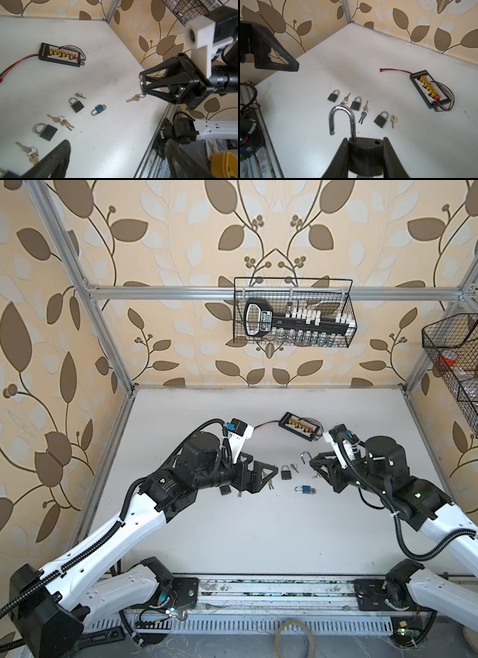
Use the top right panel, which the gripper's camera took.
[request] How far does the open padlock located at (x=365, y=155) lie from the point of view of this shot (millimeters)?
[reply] The camera is 75 mm from the open padlock located at (x=365, y=155).
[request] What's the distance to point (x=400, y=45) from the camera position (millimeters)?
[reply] Approximately 516 mm.
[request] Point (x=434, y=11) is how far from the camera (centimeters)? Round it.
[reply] Roughly 38 cm.
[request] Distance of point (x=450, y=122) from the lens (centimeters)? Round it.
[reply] Close to 29 cm.
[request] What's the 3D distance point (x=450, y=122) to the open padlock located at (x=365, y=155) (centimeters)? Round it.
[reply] It's about 35 cm.
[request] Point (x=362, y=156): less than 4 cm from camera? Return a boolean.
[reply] False
